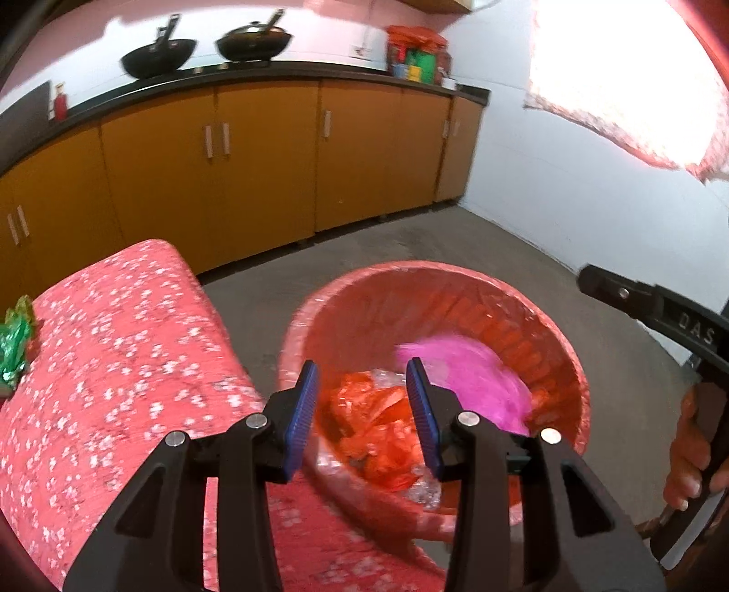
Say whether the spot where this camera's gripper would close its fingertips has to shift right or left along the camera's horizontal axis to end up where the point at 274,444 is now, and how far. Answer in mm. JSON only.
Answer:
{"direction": "left", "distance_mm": 25}

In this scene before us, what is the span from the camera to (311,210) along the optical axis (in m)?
1.112

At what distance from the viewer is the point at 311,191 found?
41.65 inches

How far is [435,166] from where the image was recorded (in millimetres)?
1426

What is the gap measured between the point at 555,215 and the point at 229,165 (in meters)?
1.677

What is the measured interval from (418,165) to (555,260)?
1022 mm

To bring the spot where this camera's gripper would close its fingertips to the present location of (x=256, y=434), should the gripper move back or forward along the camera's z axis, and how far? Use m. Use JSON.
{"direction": "back", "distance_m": 0.064}

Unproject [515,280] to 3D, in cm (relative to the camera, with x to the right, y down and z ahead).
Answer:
(72.8, -7.6, 121.4)

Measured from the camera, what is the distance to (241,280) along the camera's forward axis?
3.377ft

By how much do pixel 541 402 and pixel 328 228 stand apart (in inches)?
44.75

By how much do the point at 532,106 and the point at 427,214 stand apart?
0.985 m

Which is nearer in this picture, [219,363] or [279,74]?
[219,363]

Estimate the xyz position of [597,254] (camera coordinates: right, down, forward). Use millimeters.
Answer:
(1350, -239, 1201)

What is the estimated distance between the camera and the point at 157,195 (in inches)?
26.11

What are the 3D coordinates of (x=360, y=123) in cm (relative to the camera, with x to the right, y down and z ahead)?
(-1.5, -70.3, 99.3)

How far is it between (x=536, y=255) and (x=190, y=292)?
1720 millimetres

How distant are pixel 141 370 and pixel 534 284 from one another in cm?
146.7

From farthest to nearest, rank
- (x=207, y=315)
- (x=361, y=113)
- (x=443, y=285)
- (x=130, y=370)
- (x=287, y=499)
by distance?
(x=361, y=113), (x=443, y=285), (x=207, y=315), (x=130, y=370), (x=287, y=499)

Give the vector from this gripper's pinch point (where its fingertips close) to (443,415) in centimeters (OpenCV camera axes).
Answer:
(2.5, 0.2, -5.2)

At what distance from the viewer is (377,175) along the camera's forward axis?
1217mm

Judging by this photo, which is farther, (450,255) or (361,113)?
(450,255)

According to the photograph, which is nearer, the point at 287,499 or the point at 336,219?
the point at 287,499

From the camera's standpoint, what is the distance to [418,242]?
1.368 meters

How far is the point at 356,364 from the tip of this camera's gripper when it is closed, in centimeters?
21.2

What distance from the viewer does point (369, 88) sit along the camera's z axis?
0.905 m

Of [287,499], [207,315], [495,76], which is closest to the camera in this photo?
[287,499]

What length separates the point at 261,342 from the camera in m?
0.833
